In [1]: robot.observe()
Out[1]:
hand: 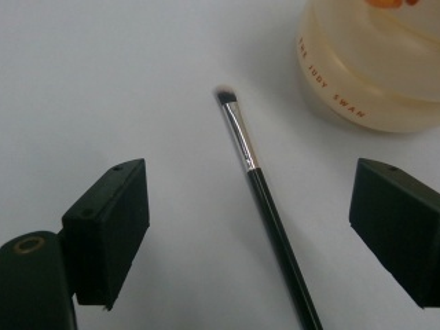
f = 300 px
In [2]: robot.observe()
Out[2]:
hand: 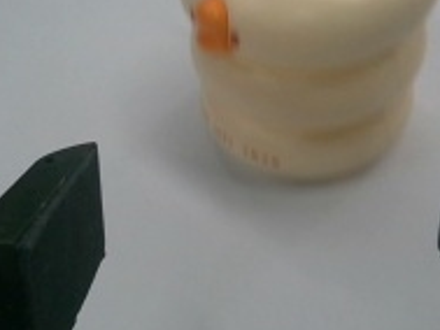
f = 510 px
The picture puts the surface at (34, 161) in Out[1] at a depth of 6.4 inches.
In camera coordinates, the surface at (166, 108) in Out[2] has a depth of 11.0 inches.
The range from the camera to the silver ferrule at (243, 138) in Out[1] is 6.4 inches.
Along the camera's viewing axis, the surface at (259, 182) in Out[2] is 9.5 inches out.
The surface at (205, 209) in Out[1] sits 6.1 inches from the camera.
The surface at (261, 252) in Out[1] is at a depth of 5.8 inches.
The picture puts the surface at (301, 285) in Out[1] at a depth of 5.5 inches.
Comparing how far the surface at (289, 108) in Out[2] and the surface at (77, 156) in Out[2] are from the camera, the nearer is the surface at (77, 156) in Out[2].
